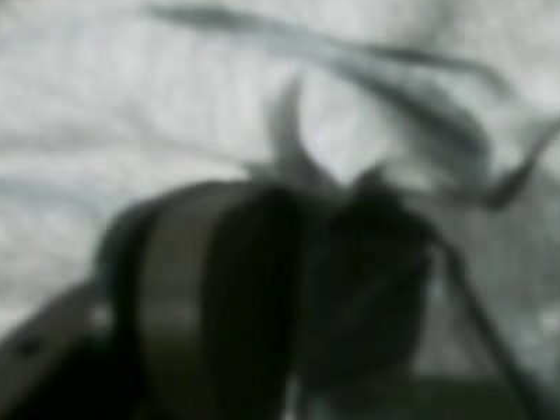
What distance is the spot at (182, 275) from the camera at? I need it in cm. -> Maybe 8.6 cm.
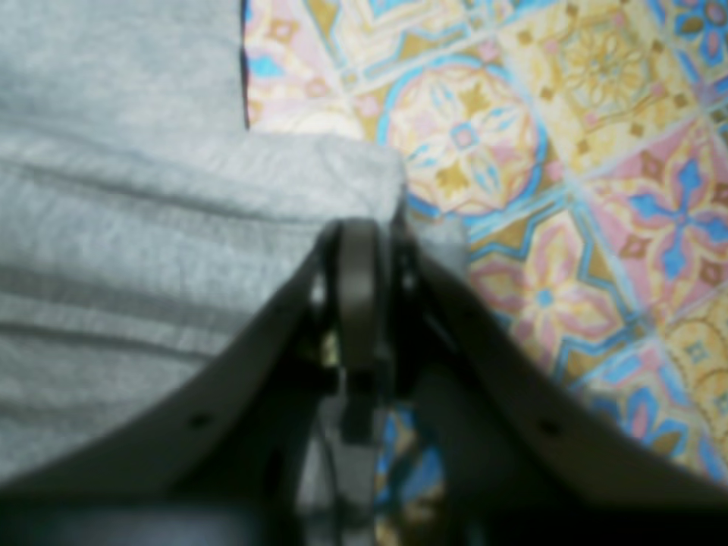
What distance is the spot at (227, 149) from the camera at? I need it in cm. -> Maybe 17.4 cm.
